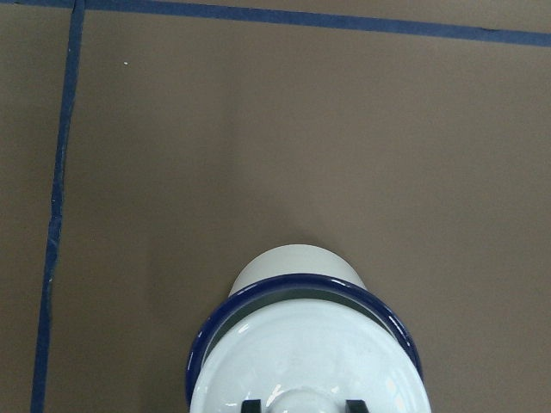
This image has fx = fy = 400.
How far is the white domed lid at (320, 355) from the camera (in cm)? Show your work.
Physical size ≈ 8.0 cm
Endpoints: (208, 355), (406, 355)
Size in pixels = 406 − 208 = 198 px
Depth = focal length × physical size ÷ size in pixels = 400 × 8.0 ÷ 198 = 16.2 cm
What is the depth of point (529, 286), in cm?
28.8
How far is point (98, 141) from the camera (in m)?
0.298
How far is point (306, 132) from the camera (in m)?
0.293
